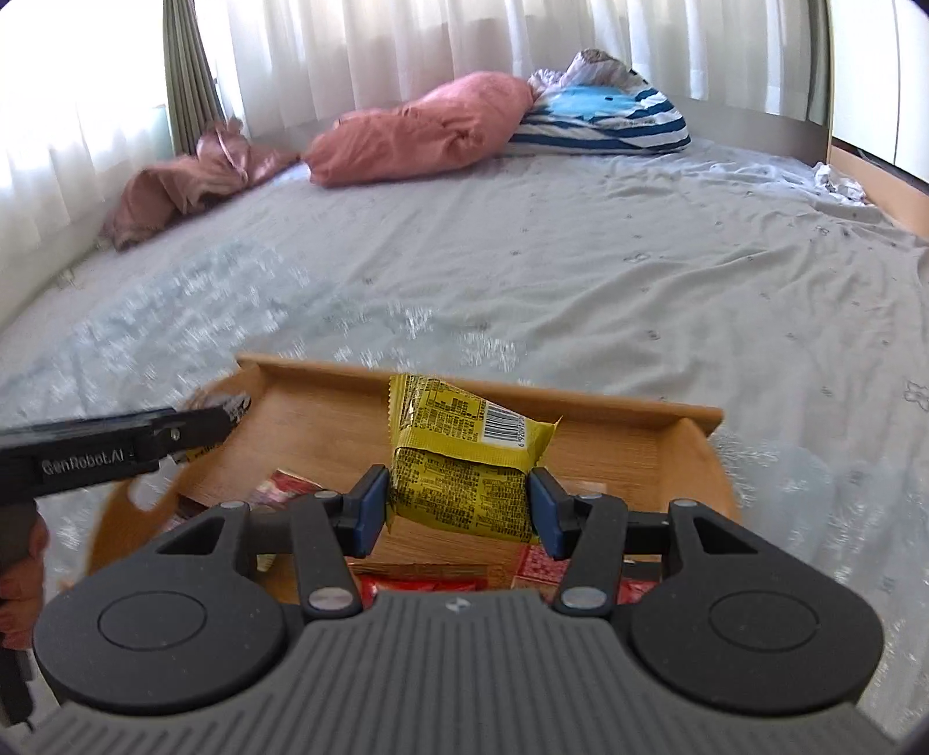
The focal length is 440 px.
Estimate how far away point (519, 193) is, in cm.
69.7
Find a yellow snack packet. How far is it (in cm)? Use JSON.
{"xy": [465, 455], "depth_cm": 14.8}
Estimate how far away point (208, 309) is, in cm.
47.1
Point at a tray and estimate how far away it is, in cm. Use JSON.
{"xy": [314, 420], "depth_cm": 29.6}
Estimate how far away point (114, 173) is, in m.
0.989
